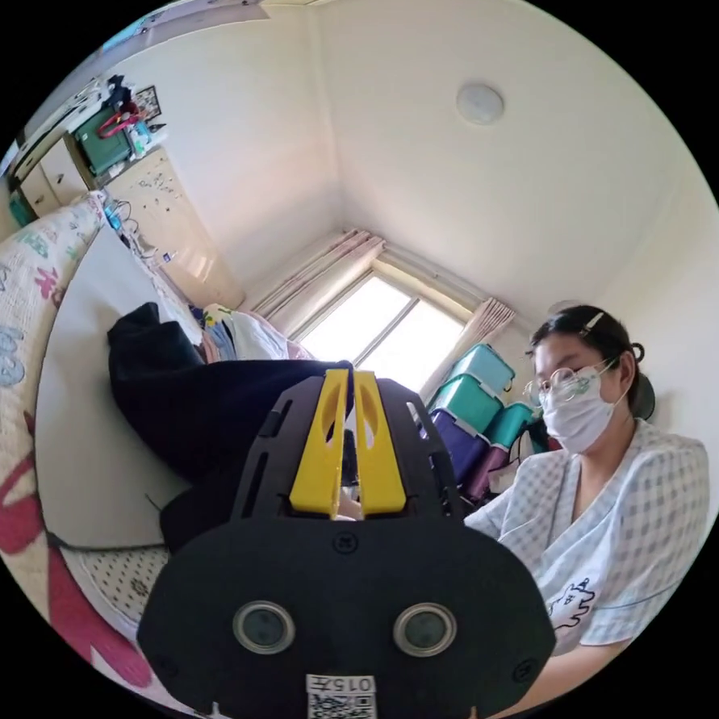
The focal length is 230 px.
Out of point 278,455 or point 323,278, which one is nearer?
point 278,455

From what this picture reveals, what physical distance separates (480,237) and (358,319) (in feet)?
5.436

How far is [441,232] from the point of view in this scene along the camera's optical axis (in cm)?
225.8

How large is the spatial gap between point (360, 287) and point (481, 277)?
59.54 inches

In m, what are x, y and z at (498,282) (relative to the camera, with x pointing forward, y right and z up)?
(2.218, 1.578, 0.882)

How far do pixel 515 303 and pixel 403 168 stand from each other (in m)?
1.945

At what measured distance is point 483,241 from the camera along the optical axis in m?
1.996

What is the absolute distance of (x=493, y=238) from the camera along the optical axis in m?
1.893

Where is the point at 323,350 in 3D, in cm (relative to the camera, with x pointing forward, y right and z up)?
(250.3, -39.6, 10.1)

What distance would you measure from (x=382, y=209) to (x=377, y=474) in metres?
3.114

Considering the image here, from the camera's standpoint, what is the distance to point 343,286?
8.931ft

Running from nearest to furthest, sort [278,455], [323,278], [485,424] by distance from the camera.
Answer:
[278,455] < [485,424] < [323,278]

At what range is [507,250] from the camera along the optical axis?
1876 millimetres

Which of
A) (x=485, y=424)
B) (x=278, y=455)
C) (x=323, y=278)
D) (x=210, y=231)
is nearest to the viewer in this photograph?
(x=278, y=455)

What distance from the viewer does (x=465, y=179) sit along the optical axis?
5.261 feet

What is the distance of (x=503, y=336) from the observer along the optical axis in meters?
2.191

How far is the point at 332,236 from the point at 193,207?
1.930 metres

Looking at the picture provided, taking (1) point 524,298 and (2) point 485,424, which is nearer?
(2) point 485,424

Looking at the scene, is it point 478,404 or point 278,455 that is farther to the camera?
point 478,404

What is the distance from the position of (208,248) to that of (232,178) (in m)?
0.742

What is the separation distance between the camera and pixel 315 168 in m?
2.125

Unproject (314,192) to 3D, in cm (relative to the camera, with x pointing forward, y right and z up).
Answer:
(235.9, -54.8, 209.4)

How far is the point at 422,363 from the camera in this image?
7.678 feet
